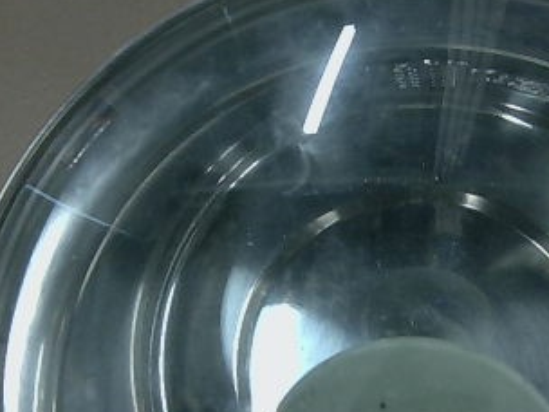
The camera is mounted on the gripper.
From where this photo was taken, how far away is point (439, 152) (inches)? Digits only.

10.7

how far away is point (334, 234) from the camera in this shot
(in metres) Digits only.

0.295

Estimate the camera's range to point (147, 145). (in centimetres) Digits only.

23.0

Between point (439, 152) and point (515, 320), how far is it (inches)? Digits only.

2.6

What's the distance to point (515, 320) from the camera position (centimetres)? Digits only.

28.5

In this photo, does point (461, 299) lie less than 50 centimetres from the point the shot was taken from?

Yep

